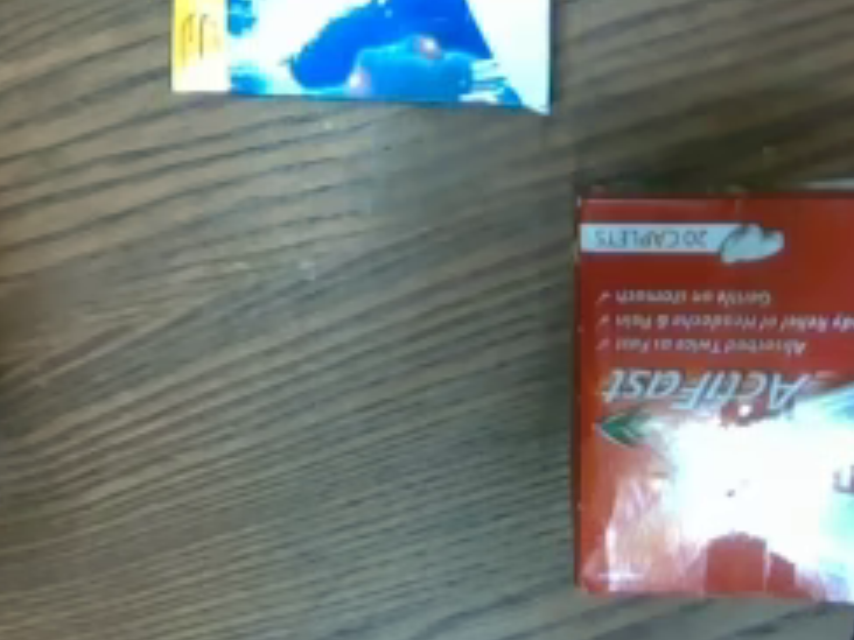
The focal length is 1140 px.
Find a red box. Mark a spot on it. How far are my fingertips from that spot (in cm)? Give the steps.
Where the fingertips would meet: at (302, 597), depth ≈ 9.5 cm
Red box: at (754, 292), depth ≈ 22.8 cm
Forward = object depth - fingertip depth = 22.8 - 9.5 = 13.3 cm
Right of the fingertips ≈ 9.1 cm
Down from the fingertips ≈ -1.2 cm
Total distance = sqrt(forward^2 + right^2 + down^2) = sqrt(13.3^2 + 9.1^2 + (-1.2)^2) = 16.2 cm
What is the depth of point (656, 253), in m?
0.231
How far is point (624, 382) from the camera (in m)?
0.235
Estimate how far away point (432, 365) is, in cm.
27.6
